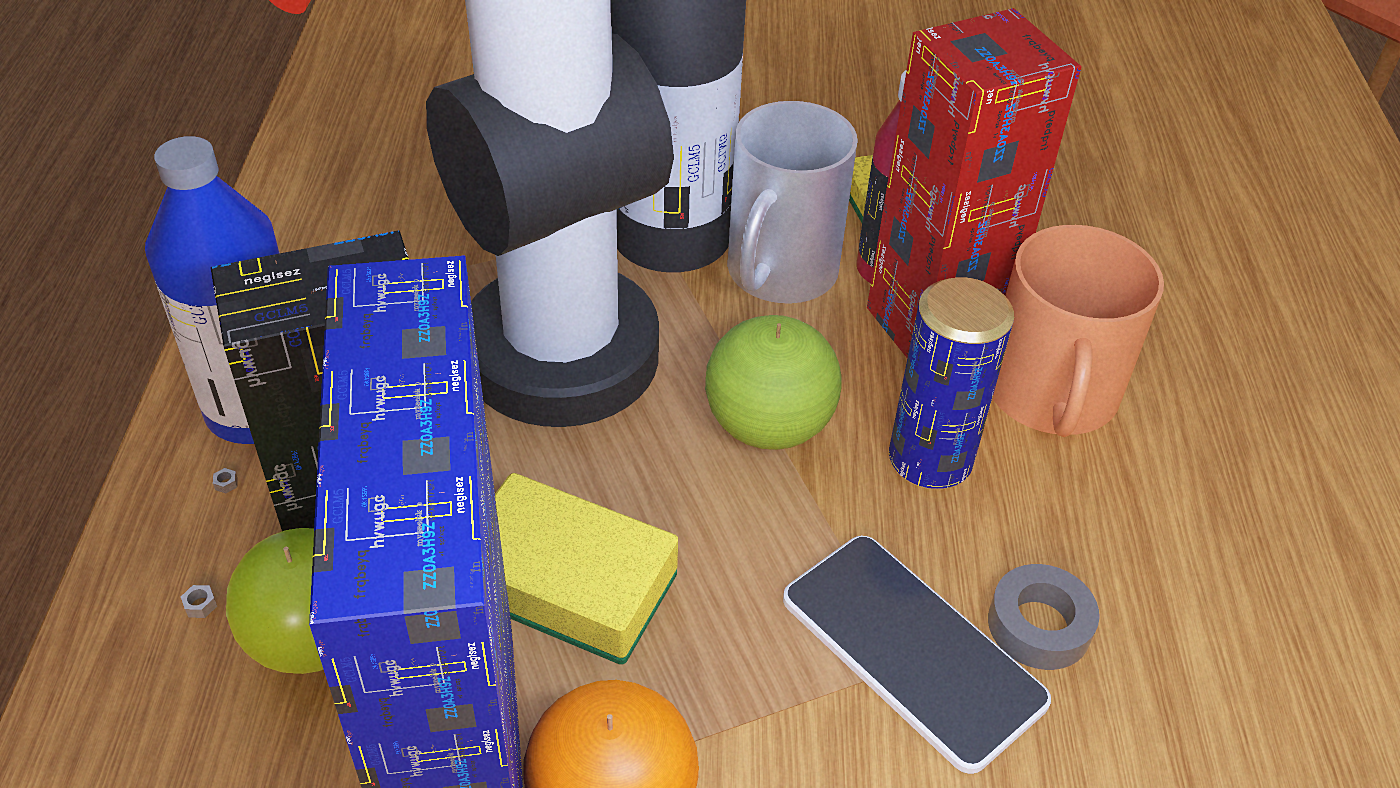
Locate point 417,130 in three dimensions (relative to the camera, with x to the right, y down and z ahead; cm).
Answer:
(-22.5, -20.9, 106.3)

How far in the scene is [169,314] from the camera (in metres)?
0.766

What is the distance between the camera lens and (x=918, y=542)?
79.6cm

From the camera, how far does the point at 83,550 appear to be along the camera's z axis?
0.773m

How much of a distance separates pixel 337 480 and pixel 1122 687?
467mm

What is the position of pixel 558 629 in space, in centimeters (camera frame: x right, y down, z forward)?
(-7.8, 12.9, 73.2)

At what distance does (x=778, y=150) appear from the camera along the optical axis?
936 millimetres

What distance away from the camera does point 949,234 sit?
2.656 feet

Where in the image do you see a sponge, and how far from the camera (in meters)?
(581,567), 0.731 meters

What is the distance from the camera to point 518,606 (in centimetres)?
73.4

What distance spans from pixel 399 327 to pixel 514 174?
213 mm

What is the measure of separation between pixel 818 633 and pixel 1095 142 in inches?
21.30

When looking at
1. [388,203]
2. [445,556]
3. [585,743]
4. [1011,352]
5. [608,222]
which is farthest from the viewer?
[388,203]

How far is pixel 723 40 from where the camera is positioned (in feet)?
2.725

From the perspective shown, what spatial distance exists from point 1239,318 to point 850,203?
0.291m

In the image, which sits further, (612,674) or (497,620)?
(612,674)

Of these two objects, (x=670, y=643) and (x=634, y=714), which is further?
(x=670, y=643)

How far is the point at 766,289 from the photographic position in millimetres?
931

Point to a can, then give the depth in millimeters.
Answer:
[949, 381], 752 millimeters
